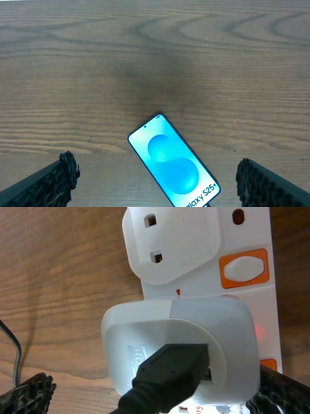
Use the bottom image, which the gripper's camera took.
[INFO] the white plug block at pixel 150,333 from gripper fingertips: 0.032 m
